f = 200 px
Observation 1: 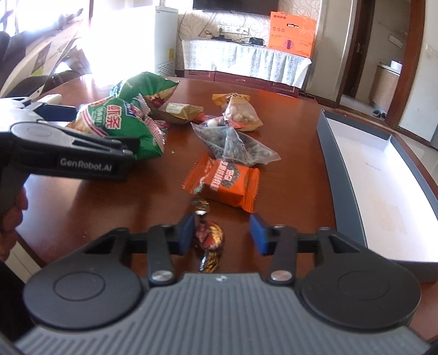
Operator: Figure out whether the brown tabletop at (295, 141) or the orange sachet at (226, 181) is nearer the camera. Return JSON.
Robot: {"result": "orange sachet"}
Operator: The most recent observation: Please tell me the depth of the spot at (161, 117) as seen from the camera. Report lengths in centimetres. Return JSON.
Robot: {"result_cm": 31.2}
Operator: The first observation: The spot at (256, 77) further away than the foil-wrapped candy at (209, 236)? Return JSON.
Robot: {"result": true}
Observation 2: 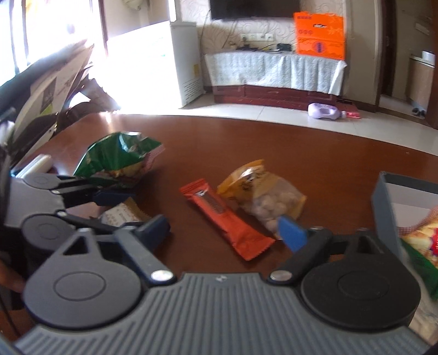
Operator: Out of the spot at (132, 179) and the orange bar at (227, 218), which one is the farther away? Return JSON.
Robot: {"result": "spot at (132, 179)"}
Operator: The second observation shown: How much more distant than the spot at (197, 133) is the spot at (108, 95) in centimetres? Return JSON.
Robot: {"result_cm": 82.9}
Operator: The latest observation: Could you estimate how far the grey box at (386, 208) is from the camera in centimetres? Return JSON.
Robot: {"result_cm": 15.6}
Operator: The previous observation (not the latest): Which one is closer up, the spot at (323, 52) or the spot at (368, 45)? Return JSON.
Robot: {"result": "spot at (323, 52)"}
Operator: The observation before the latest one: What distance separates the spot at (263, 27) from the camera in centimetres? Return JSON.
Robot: {"result_cm": 182.0}
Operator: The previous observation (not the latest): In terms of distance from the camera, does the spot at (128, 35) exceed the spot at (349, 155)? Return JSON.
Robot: {"result": true}
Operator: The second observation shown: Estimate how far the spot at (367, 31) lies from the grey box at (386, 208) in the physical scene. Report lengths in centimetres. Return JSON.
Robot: {"result_cm": 218.1}
